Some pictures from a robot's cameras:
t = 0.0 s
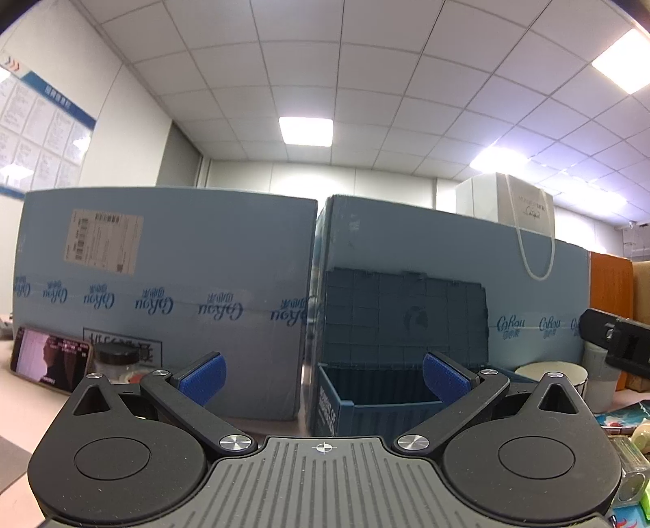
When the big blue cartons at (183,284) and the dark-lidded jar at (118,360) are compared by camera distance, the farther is the big blue cartons.
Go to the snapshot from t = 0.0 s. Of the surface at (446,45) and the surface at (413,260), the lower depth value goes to the surface at (413,260).
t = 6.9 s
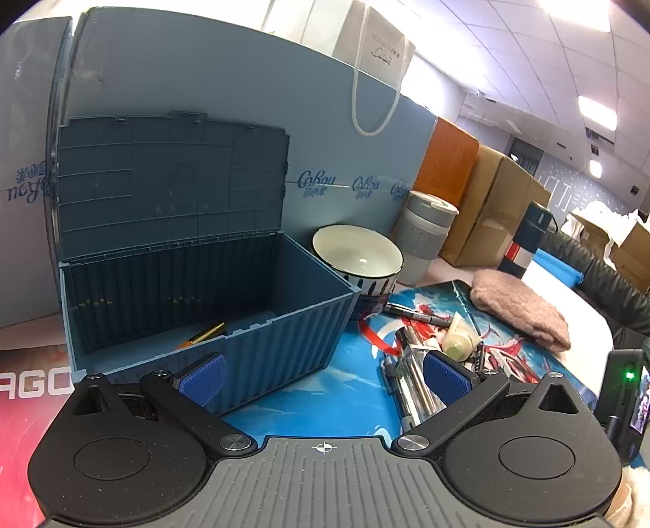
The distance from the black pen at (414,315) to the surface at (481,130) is 22 ft.
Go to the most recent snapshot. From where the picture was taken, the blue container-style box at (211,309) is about 1 ft away.
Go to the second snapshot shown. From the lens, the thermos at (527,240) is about 2 ft away.
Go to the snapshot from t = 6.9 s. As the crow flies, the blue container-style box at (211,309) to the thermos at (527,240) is 2 ft.
